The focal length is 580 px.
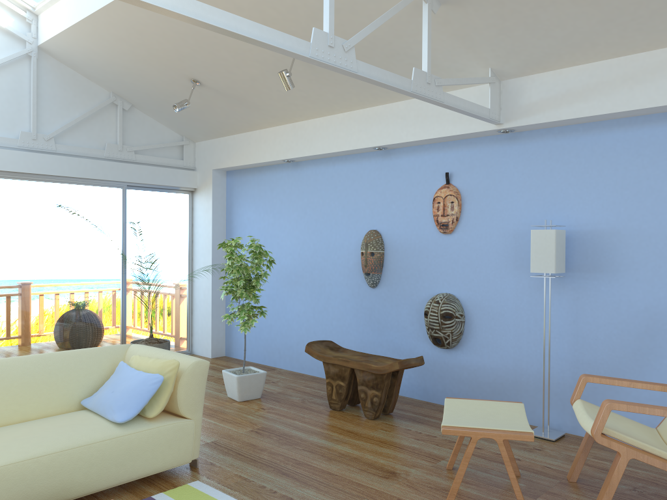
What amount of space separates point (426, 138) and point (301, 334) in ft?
8.05

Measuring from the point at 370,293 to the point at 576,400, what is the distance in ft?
7.79

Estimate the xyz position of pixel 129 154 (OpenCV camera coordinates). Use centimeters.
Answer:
(-224, -105, 633)

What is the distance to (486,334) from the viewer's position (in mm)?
4557

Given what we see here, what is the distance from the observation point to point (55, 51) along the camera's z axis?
5633mm

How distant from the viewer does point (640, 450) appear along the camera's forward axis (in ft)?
8.90

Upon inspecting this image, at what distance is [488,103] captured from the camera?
4.32m

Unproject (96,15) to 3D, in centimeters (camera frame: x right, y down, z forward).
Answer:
(-198, -196, 483)

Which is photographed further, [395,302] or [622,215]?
[395,302]

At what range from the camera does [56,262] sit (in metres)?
5.81

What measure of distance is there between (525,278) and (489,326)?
488mm

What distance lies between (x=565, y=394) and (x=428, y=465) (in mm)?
1284

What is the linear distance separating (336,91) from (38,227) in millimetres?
3210

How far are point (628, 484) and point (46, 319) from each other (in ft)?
17.0

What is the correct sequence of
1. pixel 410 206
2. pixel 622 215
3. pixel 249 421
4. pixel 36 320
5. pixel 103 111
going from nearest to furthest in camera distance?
pixel 622 215 → pixel 249 421 → pixel 410 206 → pixel 36 320 → pixel 103 111

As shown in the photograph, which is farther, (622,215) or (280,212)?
(280,212)

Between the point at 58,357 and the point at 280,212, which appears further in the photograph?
the point at 280,212

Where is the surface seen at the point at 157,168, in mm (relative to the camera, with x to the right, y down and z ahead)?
(-1986, -925, 6534)

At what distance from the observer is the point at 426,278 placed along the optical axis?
4938 mm

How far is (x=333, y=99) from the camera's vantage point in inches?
202

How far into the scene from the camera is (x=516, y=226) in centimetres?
439

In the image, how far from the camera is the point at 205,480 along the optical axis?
3251 millimetres

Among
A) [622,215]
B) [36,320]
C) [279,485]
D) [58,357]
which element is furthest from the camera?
[36,320]
